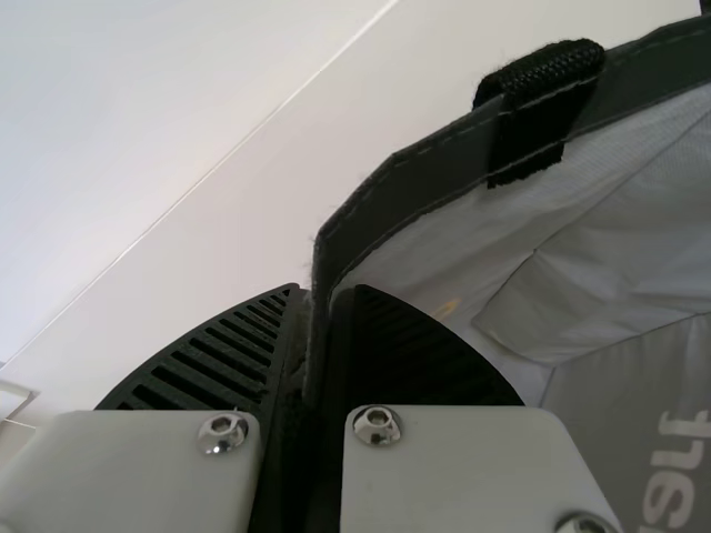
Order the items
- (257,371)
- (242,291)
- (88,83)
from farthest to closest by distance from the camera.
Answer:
(242,291) → (88,83) → (257,371)

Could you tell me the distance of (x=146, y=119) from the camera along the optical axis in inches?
14.78

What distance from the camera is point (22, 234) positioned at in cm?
42.0

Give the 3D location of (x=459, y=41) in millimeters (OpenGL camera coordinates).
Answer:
(91, 192, -378)

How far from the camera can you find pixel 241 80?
14.96 inches

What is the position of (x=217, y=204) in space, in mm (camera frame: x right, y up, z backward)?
(-140, 56, -439)

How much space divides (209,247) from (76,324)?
198 millimetres

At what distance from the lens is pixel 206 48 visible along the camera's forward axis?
357 mm

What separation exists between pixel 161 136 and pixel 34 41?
0.106m

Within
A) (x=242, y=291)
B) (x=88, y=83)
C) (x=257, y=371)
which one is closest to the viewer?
(x=257, y=371)

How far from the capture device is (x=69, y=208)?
41.2 cm

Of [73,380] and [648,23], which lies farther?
[73,380]

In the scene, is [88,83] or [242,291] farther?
[242,291]

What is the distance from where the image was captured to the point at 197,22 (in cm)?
34.2

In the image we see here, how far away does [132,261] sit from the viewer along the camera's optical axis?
0.465m

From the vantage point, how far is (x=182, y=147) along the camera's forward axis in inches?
15.65

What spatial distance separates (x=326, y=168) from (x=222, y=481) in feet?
1.274

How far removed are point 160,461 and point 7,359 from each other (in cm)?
61.2

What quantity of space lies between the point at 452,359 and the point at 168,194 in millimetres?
399

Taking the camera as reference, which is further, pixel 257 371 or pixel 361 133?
pixel 361 133

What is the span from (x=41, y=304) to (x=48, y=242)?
0.092m

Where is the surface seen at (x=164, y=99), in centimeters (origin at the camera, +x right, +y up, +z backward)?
(-16.3, 13.7, -36.8)

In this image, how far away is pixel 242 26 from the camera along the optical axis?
0.355 metres
